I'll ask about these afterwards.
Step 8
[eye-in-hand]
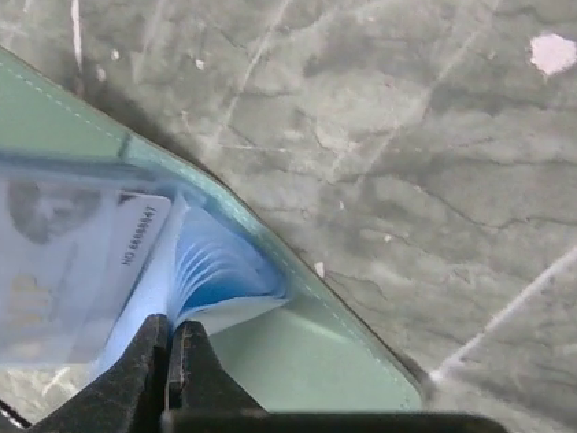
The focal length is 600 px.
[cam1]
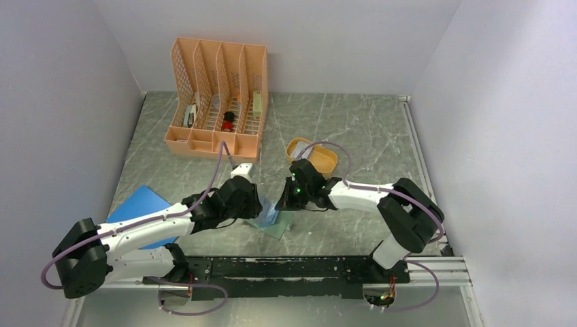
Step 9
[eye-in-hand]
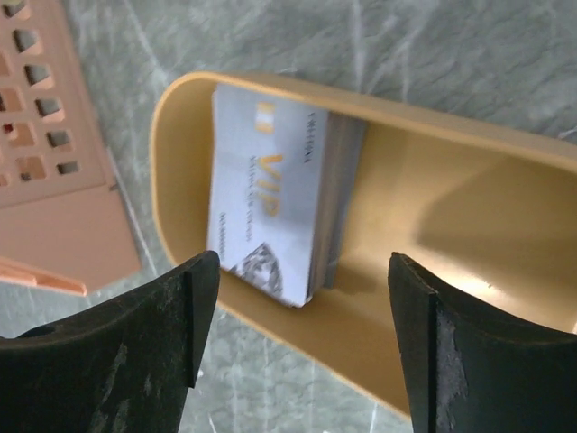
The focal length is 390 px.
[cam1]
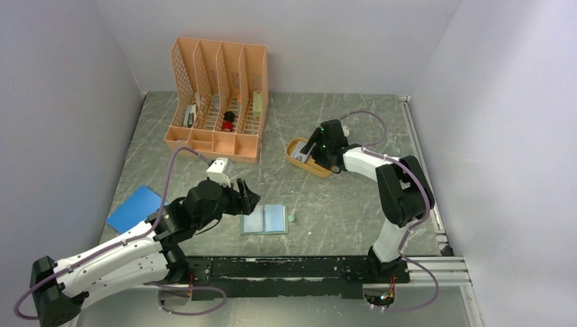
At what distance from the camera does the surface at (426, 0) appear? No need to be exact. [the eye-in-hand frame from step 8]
5 inches
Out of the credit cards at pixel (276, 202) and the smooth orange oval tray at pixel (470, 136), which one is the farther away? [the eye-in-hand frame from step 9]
the credit cards
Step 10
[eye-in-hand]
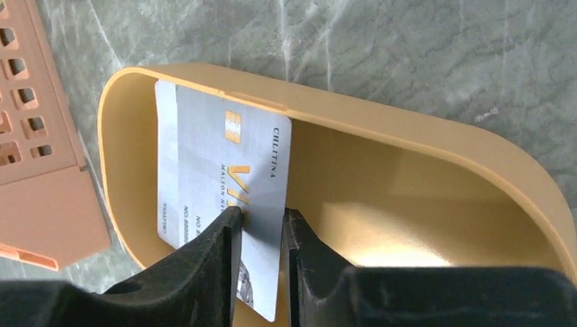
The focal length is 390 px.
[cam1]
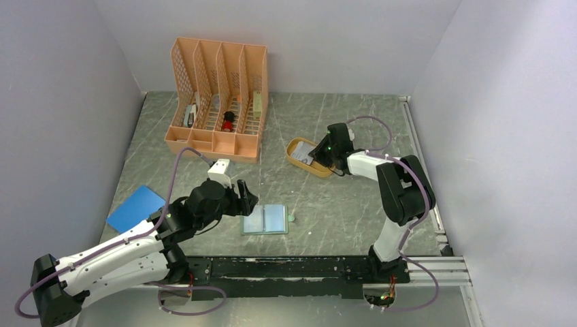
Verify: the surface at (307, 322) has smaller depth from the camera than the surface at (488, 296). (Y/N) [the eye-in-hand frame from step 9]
N
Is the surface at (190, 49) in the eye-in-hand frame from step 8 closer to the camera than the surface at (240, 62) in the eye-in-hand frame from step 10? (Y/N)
Y
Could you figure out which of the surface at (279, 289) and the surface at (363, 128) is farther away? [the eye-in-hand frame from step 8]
the surface at (279, 289)
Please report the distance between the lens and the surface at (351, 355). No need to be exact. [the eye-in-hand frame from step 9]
6 inches
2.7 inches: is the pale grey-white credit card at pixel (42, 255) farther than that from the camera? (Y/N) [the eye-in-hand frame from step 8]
Y
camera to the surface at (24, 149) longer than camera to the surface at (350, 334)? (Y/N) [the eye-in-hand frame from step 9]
Y
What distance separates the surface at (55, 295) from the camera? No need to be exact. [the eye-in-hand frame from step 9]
17 inches
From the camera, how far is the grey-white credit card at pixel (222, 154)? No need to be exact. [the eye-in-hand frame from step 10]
6 inches
